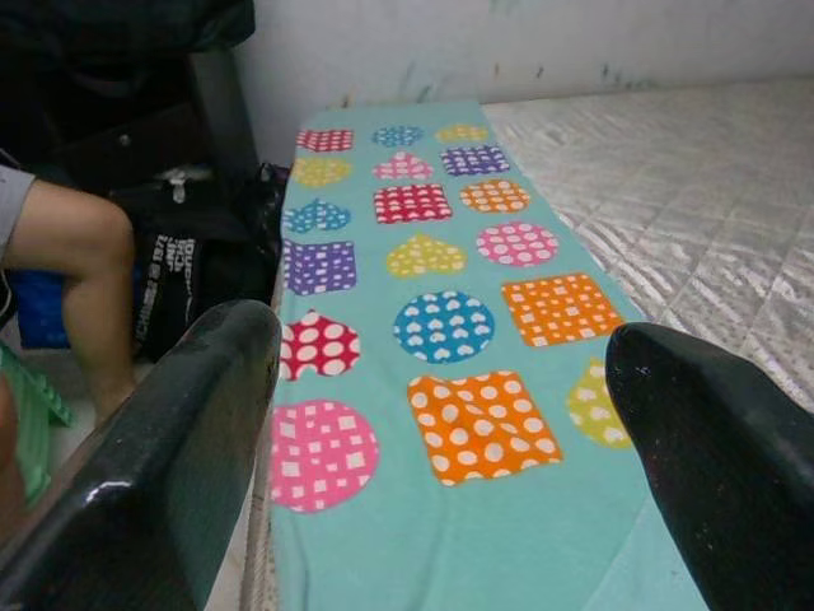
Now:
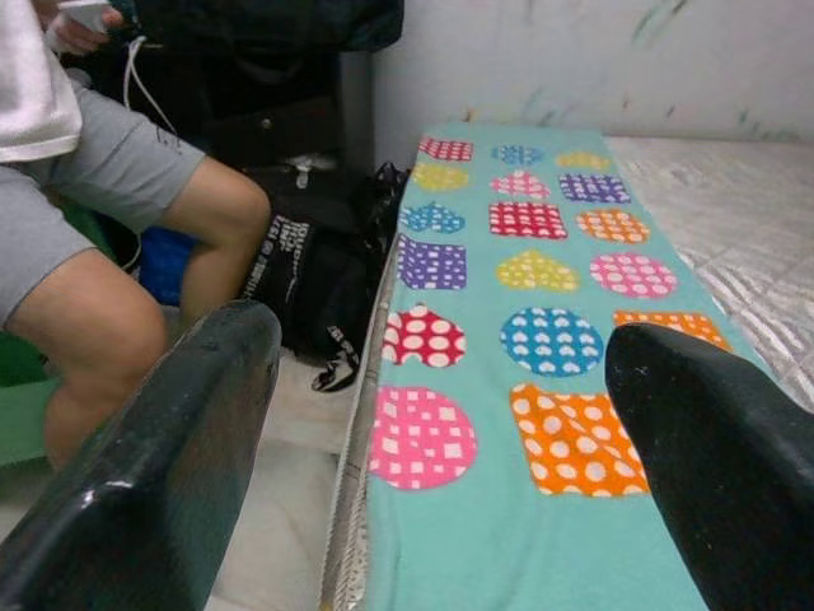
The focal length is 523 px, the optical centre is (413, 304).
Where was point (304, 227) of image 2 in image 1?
[190, 243]
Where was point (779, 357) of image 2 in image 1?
[652, 302]
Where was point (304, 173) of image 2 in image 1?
[179, 187]
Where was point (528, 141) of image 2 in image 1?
[407, 120]
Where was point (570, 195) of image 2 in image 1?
[452, 171]
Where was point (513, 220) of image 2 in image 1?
[398, 206]
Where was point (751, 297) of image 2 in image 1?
[625, 248]
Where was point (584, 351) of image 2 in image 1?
[476, 331]
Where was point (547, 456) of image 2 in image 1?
[447, 446]
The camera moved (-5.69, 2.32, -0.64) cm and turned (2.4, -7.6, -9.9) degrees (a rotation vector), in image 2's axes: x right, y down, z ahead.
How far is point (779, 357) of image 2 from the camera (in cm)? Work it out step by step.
In image 1: (652, 302)
Lens distortion: small
Corrected for the turn = (652, 302) rotated by (-2.4, 7.6, 9.9) degrees = (737, 375)
Shift in x = 737 − 779 = -42 px
Pixels from centre = 737 − 413 = 324 px
Depth = (focal length × move right − pixels from centre × move ahead) / shift = (523 × (-5.69) − 324 × (-0.64)) / (-42) = (-2975.87 − (-207.36)) / (-42) = -2768.51 / (-42) = 65.9 cm
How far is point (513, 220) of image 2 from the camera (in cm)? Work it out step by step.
In image 1: (398, 206)
Lens distortion: small
Corrected for the turn = (398, 206) rotated by (-2.4, 7.6, 9.9) degrees = (482, 233)
Shift in x = 482 − 513 = -31 px
Pixels from centre = 482 − 413 = 69 px
Depth = (focal length × move right − pixels from centre × move ahead) / shift = (523 × (-5.69) − 69 × (-0.64)) / (-31) = (-2975.87 − (-44.16)) / (-31) = -2931.71 / (-31) = 94.6 cm
